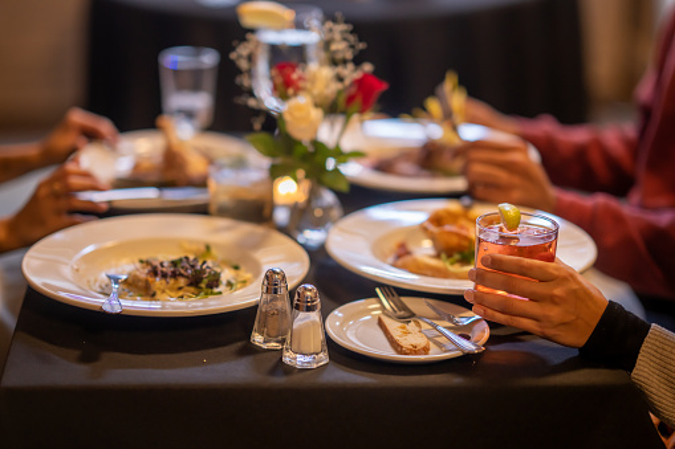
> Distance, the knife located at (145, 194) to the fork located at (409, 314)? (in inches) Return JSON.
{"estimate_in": 18.3}
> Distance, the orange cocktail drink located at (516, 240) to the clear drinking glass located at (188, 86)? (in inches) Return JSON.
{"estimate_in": 26.9}
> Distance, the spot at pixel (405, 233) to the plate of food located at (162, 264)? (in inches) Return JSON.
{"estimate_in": 12.7}
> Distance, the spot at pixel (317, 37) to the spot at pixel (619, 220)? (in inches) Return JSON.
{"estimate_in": 17.7}
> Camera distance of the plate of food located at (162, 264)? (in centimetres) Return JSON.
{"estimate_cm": 122.8}
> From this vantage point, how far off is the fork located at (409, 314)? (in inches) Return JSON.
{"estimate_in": 46.2}
